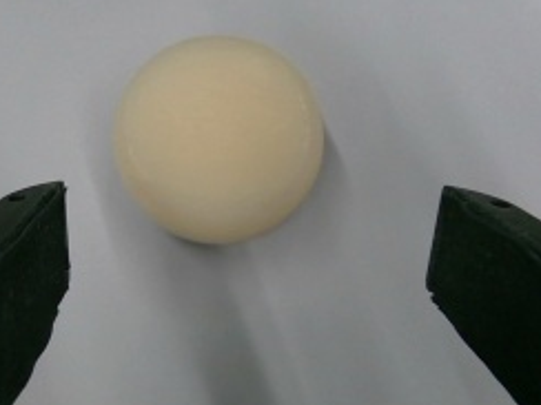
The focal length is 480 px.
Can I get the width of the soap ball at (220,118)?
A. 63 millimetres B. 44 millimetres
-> A
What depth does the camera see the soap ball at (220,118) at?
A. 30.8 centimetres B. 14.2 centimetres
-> B
